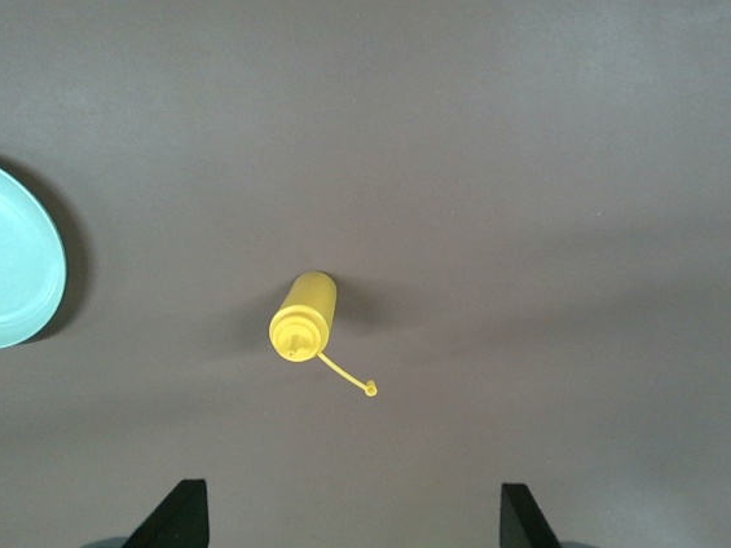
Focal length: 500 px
(1) Which gripper-frame move puts the fingers right at the yellow squeeze bottle seen at column 300, row 326? Reply in plain English.
Solution: The yellow squeeze bottle seen at column 300, row 326 is 56 millimeters to the left, 23 millimeters up and 225 millimeters forward.
